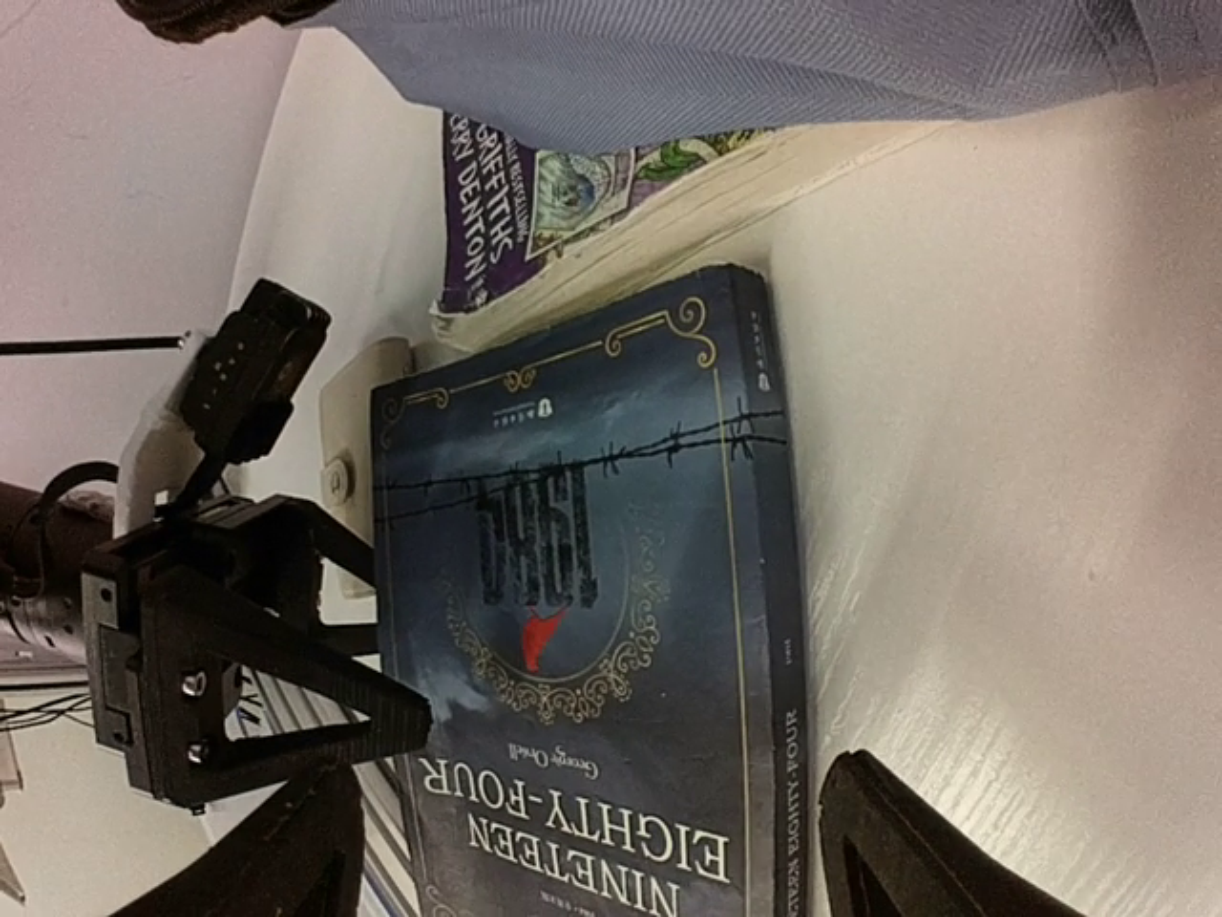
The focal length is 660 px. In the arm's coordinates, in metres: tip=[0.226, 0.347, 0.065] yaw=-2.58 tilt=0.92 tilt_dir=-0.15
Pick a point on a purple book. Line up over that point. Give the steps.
Purple book: pixel (526, 201)
Where the gripper would land: (788, 708)
Error right in the image ≈ -0.072 m
Error up in the image ≈ 0.134 m
Image right, in the arm's axes = (cos(yaw), sin(yaw)) = (cos(-2.58), sin(-2.58)) = (-0.846, -0.533)
Image up, in the arm's axes = (-sin(yaw), cos(yaw)) = (0.533, -0.846)
Move = error right * image right + error up * image up = -0.072 * (-0.846, -0.533) + 0.134 * (0.533, -0.846) = (0.132, -0.075) m
New position = tip + move = (0.226, 0.347) + (0.132, -0.075) = (0.358, 0.272) m
Distance to move = sqrt(0.132^2 + (-0.075)^2) = 0.152 m
Lined up to begin with (within 0.02 m)? 0.152 >= 0.02, so no
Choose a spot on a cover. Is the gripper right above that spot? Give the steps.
Cover: pixel (592, 631)
Where the gripper would land: (788, 708)
Error right in the image ≈ -0.055 m
Error up in the image ≈ 0.012 m
Image right, in the arm's axes = (cos(yaw), sin(yaw)) = (cos(-2.58), sin(-2.58)) = (-0.846, -0.533)
Image up, in the arm's axes = (-sin(yaw), cos(yaw)) = (0.533, -0.846)
Move = error right * image right + error up * image up = -0.055 * (-0.846, -0.533) + 0.012 * (0.533, -0.846) = (0.053, 0.019) m
New position = tip + move = (0.226, 0.347) + (0.053, 0.019) = (0.279, 0.366) m
Distance to move = sqrt(0.053^2 + 0.019^2) = 0.056 m
Lined up (within 0.02 m)? 0.056 >= 0.02, so no
